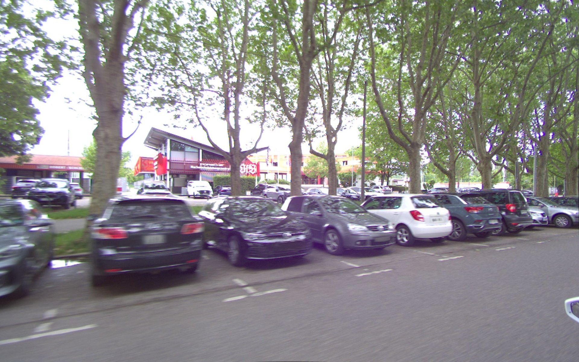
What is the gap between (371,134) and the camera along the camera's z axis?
34.7 m

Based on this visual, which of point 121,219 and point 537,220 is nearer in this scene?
point 121,219

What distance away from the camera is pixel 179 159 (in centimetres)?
3825

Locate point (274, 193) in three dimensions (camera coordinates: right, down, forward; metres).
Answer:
(-1.40, 0.79, 24.22)

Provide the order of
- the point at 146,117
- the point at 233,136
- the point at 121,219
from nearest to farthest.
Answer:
the point at 121,219 < the point at 146,117 < the point at 233,136

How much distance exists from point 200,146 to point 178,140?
9.31 feet

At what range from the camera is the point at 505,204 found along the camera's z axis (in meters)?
10.7

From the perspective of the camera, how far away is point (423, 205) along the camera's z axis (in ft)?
28.1

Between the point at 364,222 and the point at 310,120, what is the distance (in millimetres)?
21567

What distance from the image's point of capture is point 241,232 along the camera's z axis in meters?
6.07

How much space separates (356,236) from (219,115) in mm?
19127

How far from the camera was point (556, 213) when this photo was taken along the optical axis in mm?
13596

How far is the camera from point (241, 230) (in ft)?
19.5

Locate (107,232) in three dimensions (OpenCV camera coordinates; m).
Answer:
(-2.71, 0.70, 4.38)

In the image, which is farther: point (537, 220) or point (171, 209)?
point (537, 220)

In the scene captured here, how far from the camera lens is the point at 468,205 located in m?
9.15

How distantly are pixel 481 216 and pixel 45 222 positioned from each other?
1104 cm

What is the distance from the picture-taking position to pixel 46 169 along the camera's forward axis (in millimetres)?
37046

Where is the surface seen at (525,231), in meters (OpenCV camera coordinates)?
(8.82, 1.76, 11.21)

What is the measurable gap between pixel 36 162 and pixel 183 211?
3791 cm

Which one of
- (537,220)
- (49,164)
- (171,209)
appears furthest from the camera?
(49,164)

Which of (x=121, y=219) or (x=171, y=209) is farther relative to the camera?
(x=171, y=209)

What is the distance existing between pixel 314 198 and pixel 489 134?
133ft
